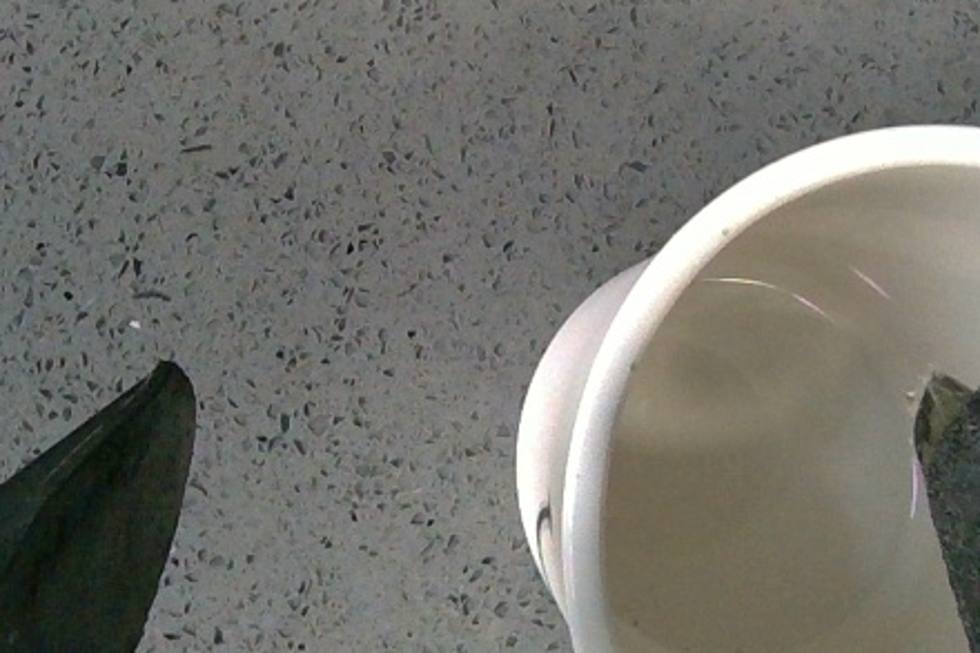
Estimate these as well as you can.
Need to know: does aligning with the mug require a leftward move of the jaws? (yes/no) no
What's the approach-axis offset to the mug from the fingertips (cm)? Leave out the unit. 4.0
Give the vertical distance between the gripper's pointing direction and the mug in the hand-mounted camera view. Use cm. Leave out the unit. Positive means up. -7.2
